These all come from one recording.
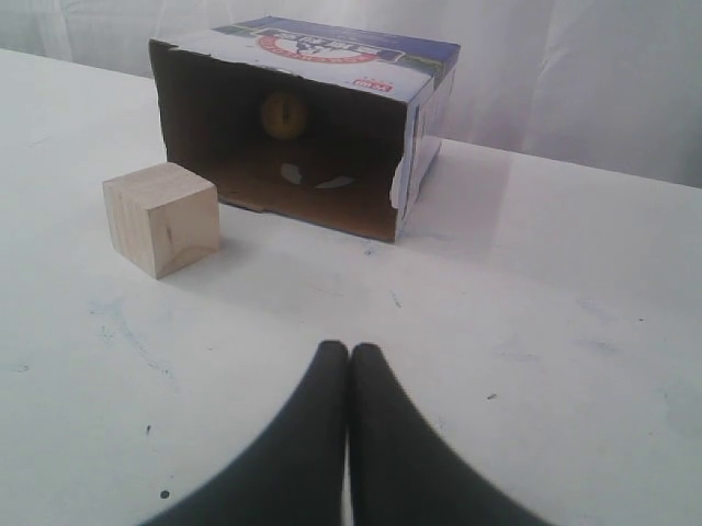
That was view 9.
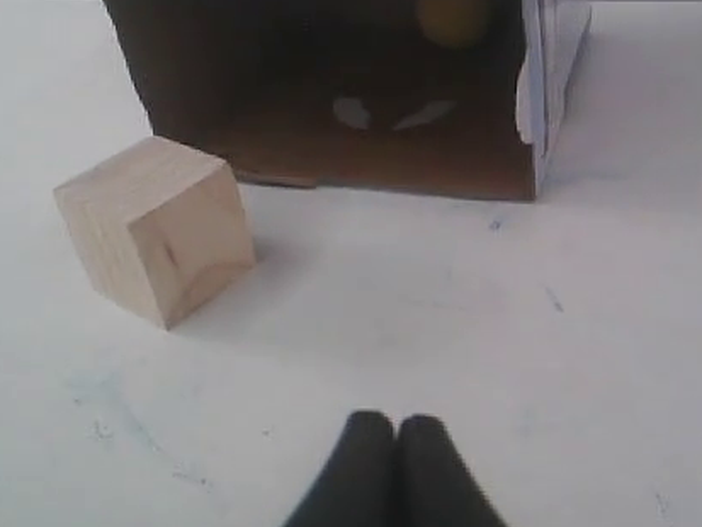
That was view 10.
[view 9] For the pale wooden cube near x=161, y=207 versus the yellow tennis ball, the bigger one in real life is the pale wooden cube.
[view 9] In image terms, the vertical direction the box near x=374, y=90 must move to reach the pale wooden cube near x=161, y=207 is down.
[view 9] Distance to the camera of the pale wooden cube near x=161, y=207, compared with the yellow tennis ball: closer.
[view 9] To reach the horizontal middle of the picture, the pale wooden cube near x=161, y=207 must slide right.
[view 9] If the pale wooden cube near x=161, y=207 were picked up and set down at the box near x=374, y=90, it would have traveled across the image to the right.
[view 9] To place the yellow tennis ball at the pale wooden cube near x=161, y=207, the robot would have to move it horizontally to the left in the image.
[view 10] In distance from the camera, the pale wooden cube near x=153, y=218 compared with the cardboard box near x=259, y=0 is closer.
